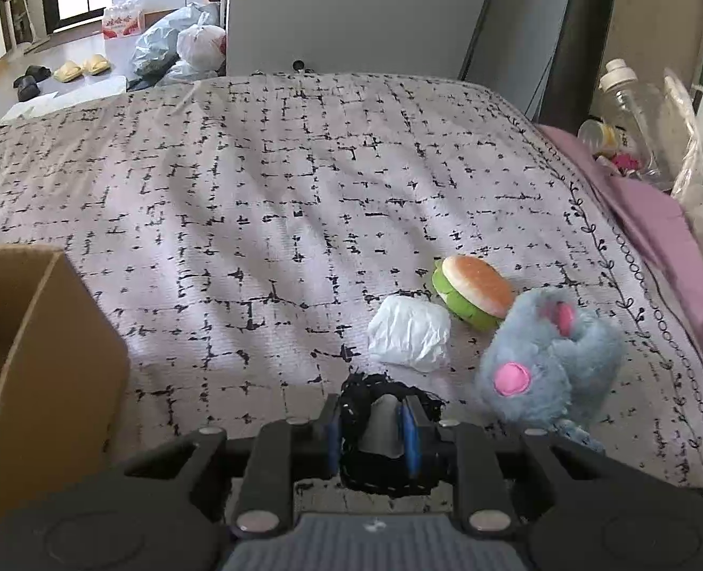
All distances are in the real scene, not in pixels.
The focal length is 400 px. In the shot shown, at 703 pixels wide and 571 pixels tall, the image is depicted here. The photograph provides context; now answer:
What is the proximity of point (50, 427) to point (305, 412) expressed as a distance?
0.407 ft

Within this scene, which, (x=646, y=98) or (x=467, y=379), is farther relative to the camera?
(x=646, y=98)

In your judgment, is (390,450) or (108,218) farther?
(108,218)

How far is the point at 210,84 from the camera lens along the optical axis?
1.311ft

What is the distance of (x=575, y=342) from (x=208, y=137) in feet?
1.122

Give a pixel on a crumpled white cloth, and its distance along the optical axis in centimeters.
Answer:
(409,336), 20.9 centimeters

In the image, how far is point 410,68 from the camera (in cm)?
132.7

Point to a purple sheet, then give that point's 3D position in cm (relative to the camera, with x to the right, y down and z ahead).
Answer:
[646, 210], at (34.8, -9.6, 37.1)

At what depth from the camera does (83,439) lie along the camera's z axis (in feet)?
0.432

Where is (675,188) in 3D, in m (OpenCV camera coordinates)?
(0.407, -0.133, 0.370)

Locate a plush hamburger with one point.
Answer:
(473,290)

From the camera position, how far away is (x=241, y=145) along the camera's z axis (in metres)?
0.336

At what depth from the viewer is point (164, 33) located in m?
1.114

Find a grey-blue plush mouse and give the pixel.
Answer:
(550, 360)

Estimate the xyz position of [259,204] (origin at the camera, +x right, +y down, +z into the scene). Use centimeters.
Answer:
(-6.9, -6.2, 29.1)

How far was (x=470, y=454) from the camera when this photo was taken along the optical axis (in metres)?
0.082

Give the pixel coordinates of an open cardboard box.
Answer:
(33,360)

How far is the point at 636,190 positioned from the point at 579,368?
36.4 centimetres

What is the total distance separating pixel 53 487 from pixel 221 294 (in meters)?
0.151

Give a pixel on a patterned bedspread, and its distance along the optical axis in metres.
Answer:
[252,194], 0.297 metres

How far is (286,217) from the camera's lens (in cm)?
28.7

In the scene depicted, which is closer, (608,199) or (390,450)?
(390,450)

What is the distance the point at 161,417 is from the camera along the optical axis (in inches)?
7.08
